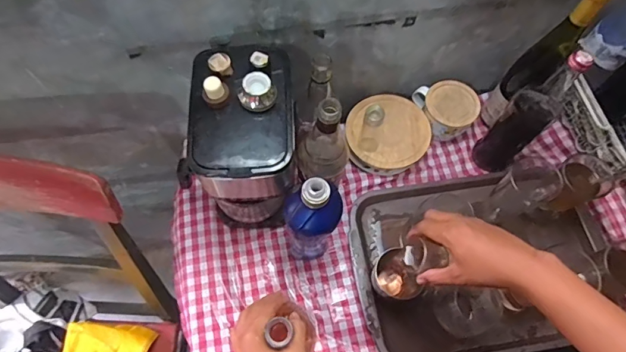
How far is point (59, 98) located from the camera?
0.628m

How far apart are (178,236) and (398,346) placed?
423 mm

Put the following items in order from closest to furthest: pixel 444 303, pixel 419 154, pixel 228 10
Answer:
pixel 228 10 → pixel 444 303 → pixel 419 154

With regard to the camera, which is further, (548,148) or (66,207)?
(548,148)

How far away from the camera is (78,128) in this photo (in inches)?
27.87

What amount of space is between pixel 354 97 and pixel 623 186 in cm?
49.7

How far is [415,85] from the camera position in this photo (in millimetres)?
801

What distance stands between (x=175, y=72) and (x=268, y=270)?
1.175ft

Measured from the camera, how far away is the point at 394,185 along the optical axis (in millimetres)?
769

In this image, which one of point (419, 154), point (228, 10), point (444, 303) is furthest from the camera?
point (419, 154)

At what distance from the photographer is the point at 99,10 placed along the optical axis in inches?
20.05

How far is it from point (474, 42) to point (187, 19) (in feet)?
1.593

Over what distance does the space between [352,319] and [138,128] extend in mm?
514

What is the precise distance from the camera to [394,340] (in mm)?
675

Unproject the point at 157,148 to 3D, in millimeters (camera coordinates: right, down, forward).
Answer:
(-316, -56, 821)

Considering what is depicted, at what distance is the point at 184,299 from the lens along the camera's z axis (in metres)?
0.687

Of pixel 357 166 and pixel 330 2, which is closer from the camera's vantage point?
pixel 330 2

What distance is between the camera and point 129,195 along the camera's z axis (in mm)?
983

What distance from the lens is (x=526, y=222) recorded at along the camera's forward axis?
744mm

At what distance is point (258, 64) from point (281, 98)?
2.05 inches

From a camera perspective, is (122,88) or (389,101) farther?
(389,101)

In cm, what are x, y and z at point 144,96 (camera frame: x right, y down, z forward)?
(-28.3, -13.4, 67.8)

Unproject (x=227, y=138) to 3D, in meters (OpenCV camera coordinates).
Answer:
(-0.109, -0.048, 0.518)
